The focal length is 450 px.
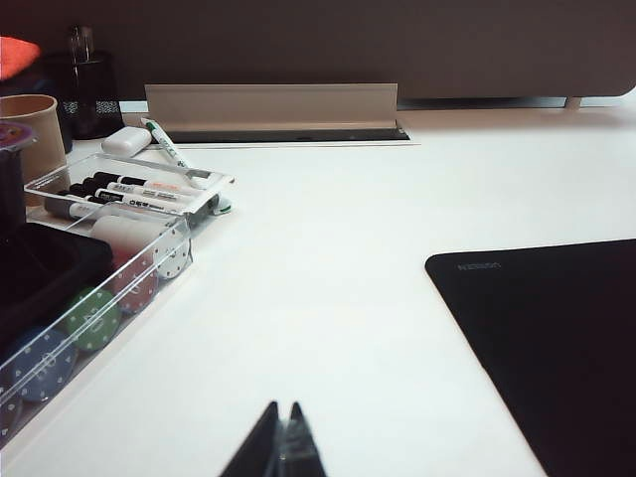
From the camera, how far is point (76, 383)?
0.893ft

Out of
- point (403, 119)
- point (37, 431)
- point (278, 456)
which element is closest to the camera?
point (278, 456)

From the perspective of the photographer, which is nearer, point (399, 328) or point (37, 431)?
point (37, 431)

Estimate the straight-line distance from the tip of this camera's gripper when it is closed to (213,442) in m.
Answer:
0.17

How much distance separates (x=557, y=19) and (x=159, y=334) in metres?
0.70

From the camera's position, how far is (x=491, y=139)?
0.64m

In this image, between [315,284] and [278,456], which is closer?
[278,456]

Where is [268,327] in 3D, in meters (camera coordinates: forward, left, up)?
(0.314, 0.040, -0.061)

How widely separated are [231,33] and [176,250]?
416 mm

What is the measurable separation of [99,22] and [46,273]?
48.4cm

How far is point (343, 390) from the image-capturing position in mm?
269

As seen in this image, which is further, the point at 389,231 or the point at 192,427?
the point at 389,231

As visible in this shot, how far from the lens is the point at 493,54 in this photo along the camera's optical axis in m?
0.69

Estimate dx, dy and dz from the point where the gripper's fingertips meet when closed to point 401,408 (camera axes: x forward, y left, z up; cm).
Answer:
(16.4, -5.2, -5.9)

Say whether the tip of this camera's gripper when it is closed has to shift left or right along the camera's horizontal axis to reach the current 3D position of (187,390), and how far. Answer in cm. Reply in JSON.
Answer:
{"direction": "left", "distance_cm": 7.3}

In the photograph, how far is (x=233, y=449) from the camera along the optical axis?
9.31 inches

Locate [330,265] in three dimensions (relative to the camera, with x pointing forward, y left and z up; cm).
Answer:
(37.6, -0.3, -2.2)

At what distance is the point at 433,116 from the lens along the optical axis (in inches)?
28.32

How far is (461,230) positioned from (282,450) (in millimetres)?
374

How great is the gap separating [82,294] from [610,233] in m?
0.44

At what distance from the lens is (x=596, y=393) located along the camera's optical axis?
0.27m

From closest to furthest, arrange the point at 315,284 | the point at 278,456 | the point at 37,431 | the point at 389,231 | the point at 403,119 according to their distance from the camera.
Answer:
the point at 278,456 → the point at 37,431 → the point at 315,284 → the point at 389,231 → the point at 403,119

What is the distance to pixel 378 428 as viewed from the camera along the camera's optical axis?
248 mm

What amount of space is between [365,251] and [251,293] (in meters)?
0.11

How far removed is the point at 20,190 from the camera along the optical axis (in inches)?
12.54

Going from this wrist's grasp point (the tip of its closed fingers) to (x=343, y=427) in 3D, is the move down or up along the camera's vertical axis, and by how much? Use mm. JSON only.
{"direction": "down", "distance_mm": 65}

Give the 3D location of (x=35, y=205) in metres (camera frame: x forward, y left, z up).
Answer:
(0.424, 0.272, 0.032)
